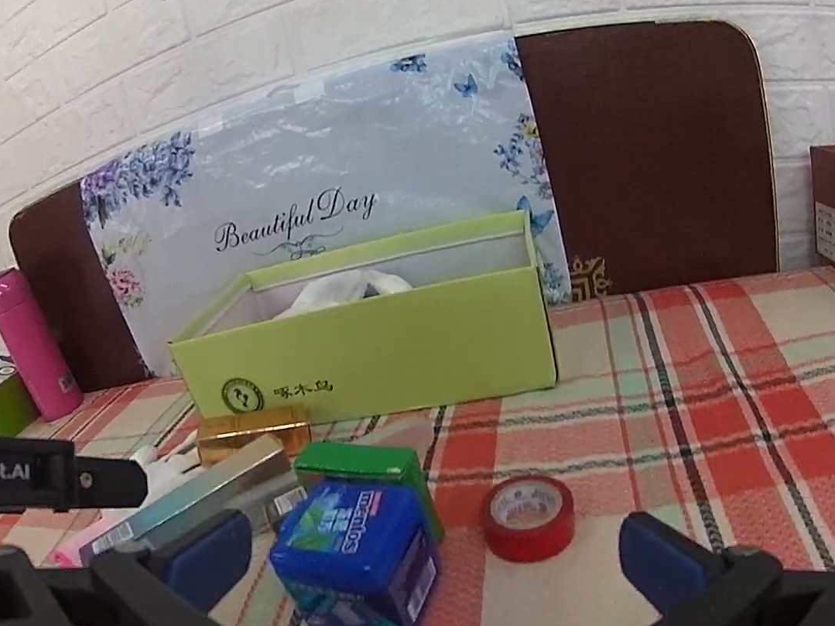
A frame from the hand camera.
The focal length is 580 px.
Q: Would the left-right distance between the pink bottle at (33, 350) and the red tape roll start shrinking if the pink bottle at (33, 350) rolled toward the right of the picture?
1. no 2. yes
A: 2
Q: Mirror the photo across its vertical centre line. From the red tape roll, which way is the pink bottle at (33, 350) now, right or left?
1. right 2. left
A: 1
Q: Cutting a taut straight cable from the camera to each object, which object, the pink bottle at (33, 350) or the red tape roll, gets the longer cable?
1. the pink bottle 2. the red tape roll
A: 1
